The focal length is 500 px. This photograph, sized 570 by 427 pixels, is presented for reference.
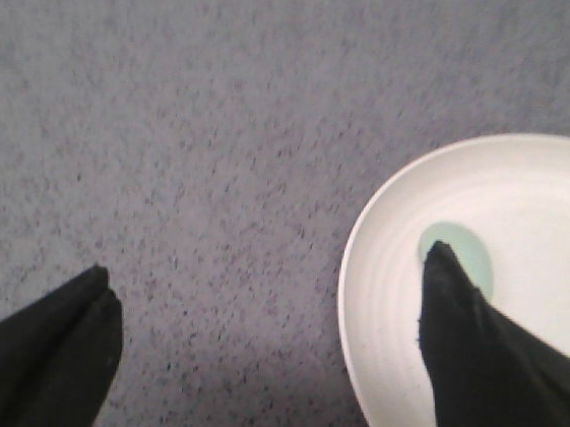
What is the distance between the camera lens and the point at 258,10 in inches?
16.02

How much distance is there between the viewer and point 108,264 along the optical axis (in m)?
0.28

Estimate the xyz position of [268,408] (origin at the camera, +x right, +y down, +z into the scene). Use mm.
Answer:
(-8, 91, 239)

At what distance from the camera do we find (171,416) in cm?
23.7

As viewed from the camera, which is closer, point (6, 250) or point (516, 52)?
point (6, 250)

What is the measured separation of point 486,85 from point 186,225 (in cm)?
23.2

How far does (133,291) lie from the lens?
0.887ft

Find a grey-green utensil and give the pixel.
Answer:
[459,248]

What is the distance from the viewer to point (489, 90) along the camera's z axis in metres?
0.35

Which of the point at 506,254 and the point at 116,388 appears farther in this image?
the point at 506,254

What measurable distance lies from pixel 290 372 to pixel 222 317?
45mm

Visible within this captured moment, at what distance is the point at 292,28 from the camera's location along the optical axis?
0.39 metres

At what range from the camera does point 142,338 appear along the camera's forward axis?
0.842 ft

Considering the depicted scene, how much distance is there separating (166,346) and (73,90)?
206mm

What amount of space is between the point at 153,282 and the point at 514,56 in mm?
304

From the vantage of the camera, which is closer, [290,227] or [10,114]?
[290,227]

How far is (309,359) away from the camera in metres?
0.25

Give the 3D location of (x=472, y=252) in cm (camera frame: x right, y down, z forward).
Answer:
(9.9, 2.0, 26.4)
